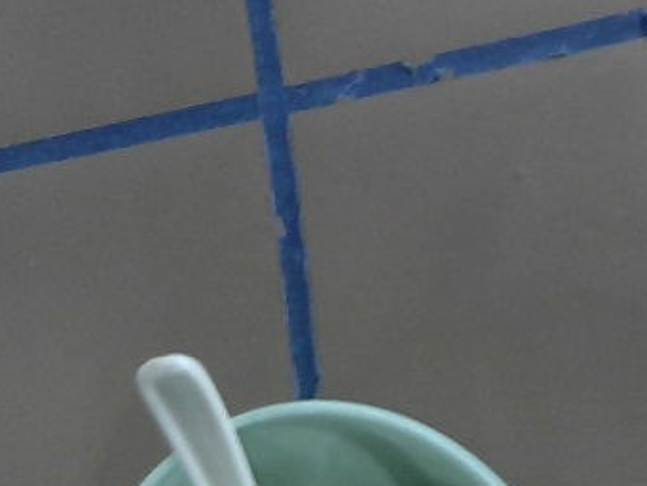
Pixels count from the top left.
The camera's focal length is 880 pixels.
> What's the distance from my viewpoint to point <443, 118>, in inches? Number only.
12
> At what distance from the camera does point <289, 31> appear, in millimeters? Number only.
313
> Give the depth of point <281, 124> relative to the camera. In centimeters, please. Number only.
31
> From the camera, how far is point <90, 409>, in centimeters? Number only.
32
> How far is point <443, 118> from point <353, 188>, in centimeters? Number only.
4
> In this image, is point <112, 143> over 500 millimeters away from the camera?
No
